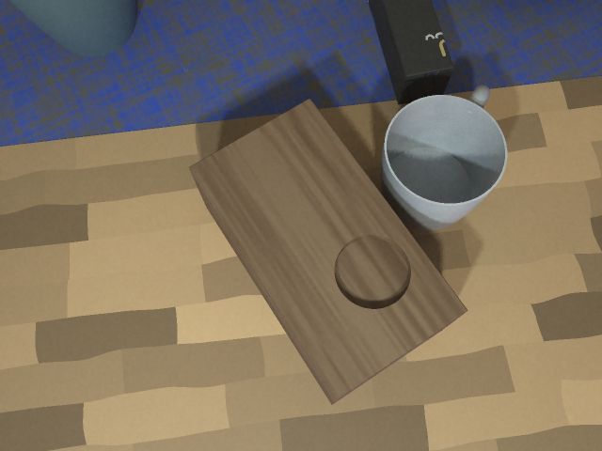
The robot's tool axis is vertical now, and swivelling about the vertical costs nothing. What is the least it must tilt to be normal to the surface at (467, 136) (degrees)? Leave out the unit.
85

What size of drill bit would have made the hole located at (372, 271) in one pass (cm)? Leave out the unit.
4.1

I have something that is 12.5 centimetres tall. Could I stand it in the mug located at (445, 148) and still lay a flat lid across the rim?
no

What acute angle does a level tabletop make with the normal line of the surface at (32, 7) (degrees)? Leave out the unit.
8

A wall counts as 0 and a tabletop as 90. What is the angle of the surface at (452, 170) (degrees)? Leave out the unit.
90

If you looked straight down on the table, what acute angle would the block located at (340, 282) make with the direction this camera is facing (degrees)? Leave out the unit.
31

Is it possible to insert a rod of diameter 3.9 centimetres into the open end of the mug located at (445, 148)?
yes

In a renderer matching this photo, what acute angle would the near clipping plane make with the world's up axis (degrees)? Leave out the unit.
71

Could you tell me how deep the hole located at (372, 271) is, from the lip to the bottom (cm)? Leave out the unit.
0.7

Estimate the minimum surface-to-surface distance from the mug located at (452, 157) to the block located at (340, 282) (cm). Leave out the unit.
1.3

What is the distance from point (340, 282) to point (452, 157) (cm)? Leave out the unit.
14.0

